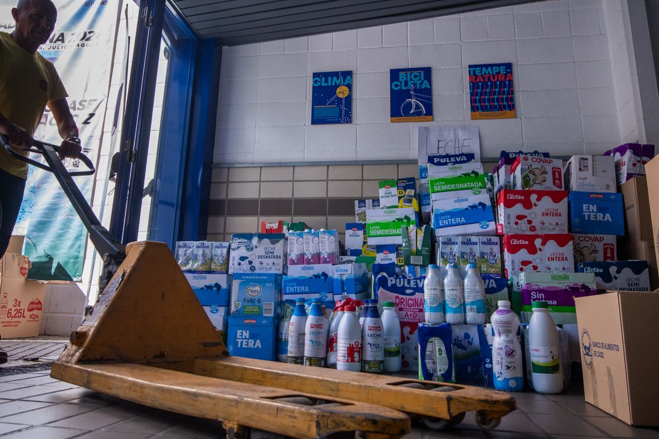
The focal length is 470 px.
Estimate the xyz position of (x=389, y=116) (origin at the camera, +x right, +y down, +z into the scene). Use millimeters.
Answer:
(486, -837, 3749)

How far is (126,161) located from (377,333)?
6.72 feet

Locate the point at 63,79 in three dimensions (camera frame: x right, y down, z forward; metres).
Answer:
(-2.11, -1.13, 3.84)

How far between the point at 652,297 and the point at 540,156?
162 centimetres

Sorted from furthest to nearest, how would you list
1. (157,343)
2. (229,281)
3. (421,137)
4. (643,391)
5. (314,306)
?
(421,137), (229,281), (314,306), (157,343), (643,391)

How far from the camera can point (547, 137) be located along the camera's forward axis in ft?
11.4

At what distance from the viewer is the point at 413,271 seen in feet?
8.51

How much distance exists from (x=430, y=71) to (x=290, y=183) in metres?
1.45

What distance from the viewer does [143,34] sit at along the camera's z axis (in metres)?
3.39

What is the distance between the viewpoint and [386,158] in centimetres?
370

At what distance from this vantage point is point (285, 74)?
13.3 ft

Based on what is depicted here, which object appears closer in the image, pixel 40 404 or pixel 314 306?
pixel 40 404

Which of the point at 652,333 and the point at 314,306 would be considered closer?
the point at 652,333

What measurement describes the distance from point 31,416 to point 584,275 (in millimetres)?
2267

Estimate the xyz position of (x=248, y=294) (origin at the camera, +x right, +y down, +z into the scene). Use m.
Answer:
(-0.47, 0.43, 2.84)

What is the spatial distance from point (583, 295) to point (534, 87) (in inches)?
77.8

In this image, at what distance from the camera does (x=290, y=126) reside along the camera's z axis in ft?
13.0

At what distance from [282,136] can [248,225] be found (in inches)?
31.1

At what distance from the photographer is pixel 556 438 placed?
1208 mm

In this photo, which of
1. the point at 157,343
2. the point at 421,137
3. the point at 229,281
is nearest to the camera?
the point at 157,343

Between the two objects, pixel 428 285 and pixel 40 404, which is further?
pixel 428 285

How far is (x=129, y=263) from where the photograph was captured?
1694 millimetres

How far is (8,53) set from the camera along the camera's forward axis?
7.26ft
